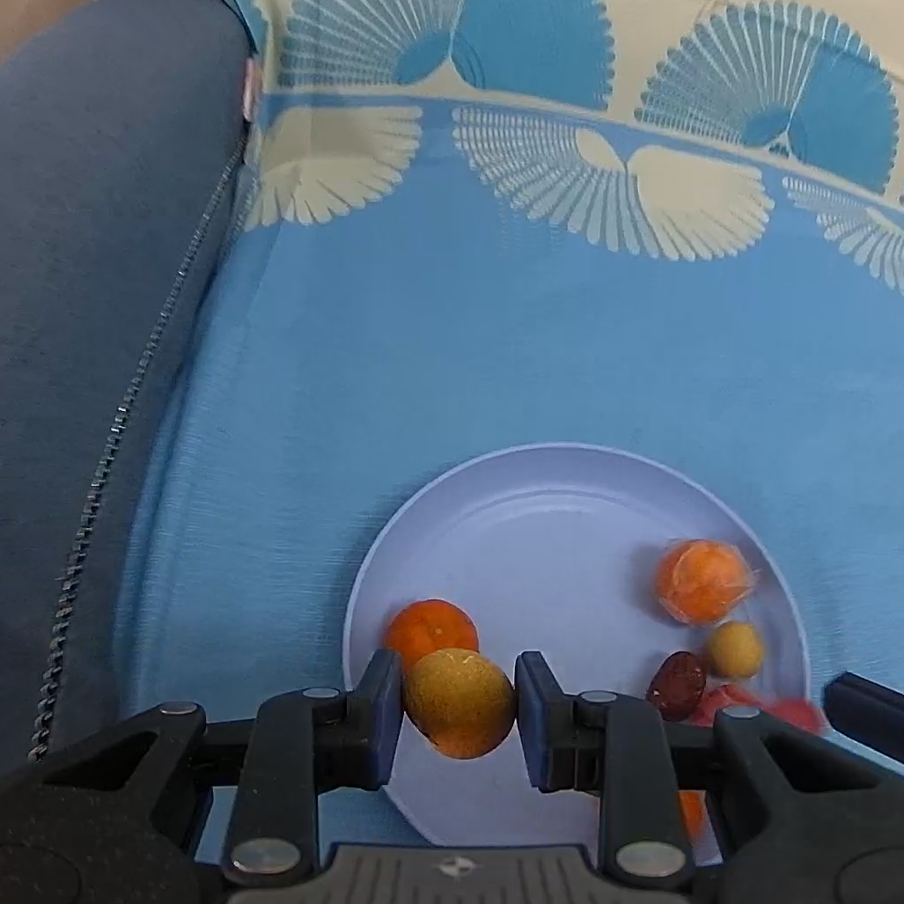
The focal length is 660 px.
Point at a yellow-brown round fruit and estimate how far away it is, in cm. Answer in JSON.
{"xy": [459, 695], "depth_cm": 13.1}
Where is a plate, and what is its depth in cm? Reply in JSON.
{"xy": [547, 540], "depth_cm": 29.7}
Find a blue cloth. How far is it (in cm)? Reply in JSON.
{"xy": [47, 226], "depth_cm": 22.1}
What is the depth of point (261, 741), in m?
0.085
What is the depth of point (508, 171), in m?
0.460
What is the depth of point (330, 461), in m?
0.317
